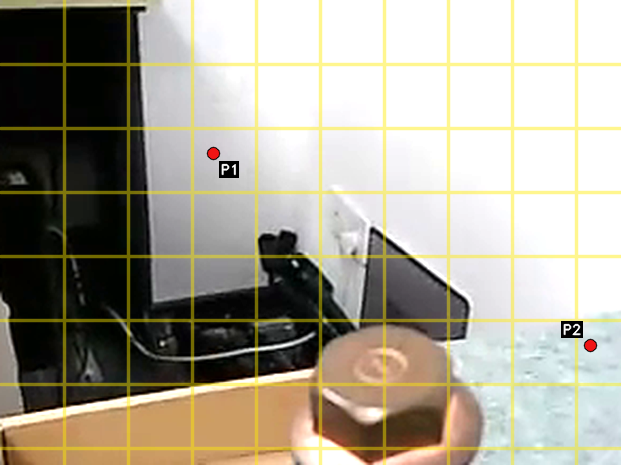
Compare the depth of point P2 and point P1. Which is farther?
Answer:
point P1
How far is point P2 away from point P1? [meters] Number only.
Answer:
1.29
